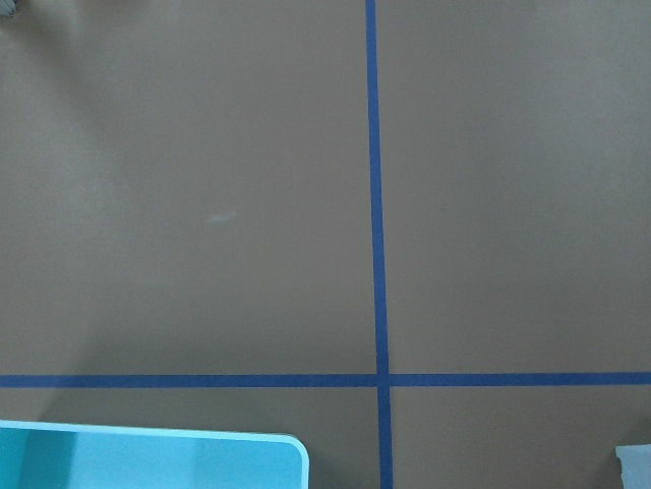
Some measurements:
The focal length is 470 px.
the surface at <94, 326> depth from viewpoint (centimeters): 41.2
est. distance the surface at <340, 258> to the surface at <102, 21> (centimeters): 35.7
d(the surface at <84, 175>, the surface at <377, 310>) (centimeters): 30.3
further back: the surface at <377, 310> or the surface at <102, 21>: surface at <102, 21>
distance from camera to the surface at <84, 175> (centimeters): 44.9
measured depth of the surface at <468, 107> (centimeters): 46.0
